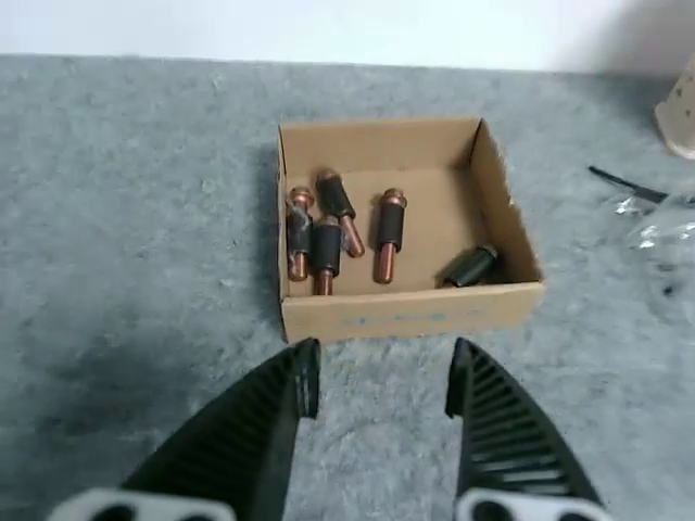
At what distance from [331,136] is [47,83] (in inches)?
11.44

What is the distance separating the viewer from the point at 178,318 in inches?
12.73

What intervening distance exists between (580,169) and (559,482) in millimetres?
385

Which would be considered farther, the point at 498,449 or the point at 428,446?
the point at 428,446

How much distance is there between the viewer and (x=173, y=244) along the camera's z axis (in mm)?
357

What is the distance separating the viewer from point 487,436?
3.62 inches

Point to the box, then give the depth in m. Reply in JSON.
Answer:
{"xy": [413, 315], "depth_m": 0.300}

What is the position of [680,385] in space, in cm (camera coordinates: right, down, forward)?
(20.1, 7.8, 30.8)

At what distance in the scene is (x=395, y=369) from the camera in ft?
1.01

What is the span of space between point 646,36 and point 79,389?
55.6 centimetres

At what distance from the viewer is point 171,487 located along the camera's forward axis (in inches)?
3.04

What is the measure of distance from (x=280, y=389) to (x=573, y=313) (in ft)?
0.93

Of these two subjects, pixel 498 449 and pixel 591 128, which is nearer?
pixel 498 449

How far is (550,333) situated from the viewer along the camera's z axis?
1.074ft

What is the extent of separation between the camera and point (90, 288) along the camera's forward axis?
1.094 ft

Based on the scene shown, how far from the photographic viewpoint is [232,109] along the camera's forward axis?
0.44m

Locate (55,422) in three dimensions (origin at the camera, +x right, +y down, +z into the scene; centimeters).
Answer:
(-17.5, 9.3, 28.2)

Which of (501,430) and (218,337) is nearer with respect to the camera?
(501,430)
